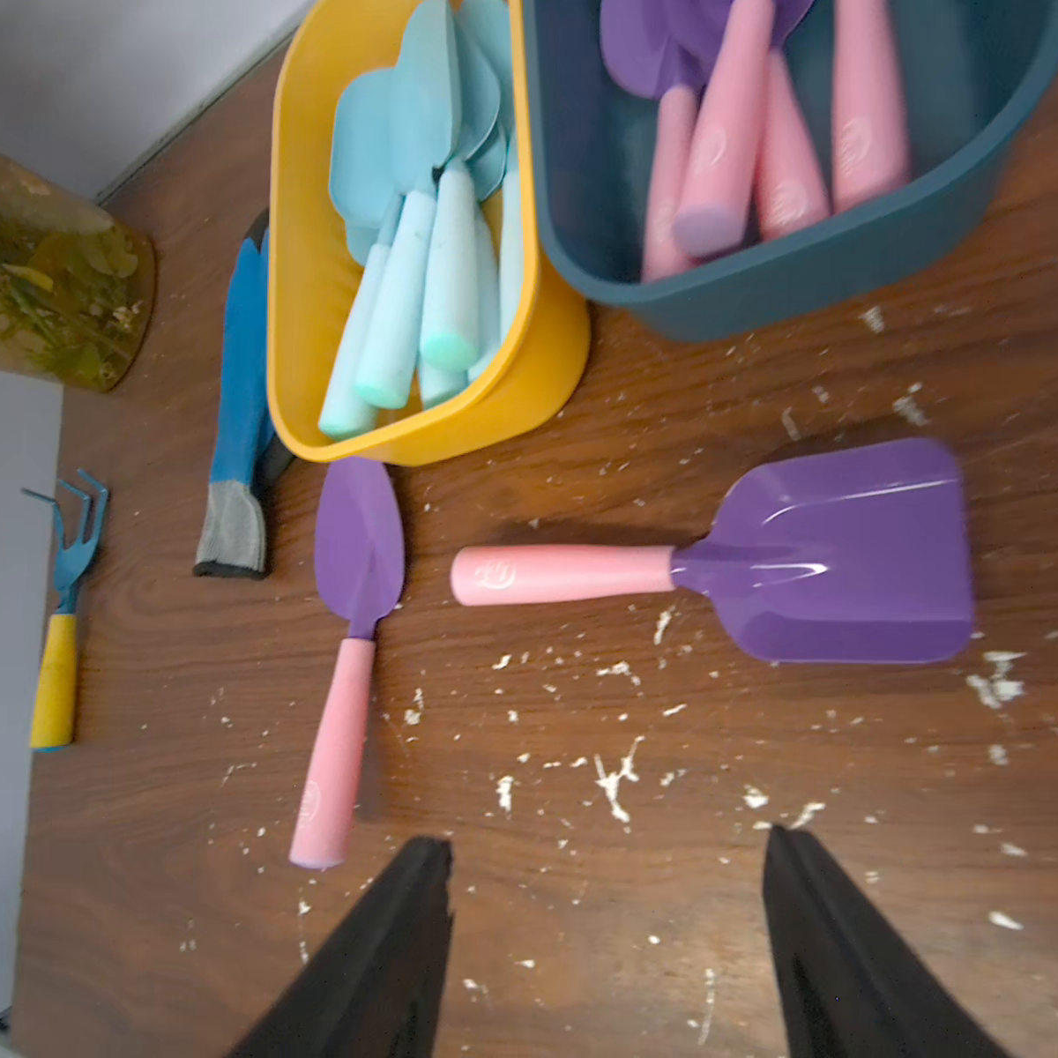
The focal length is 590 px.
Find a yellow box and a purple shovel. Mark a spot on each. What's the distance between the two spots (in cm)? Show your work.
Yellow box: at (345, 41), depth: about 32.8 cm
Purple shovel: at (833, 556), depth: about 21.2 cm
Offset across the image: about 34.3 cm
Depth offset = 32.8 - 21.2 = 11.6 cm
Total distance = sqrt(offset across the image^2 + depth offset^2) = sqrt(34.3^2 + 11.6^2) = 36.2 cm
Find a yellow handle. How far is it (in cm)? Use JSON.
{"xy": [57, 681], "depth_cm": 49.6}
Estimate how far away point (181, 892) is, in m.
0.402
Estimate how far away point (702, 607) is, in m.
0.245
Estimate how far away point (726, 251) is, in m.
0.227
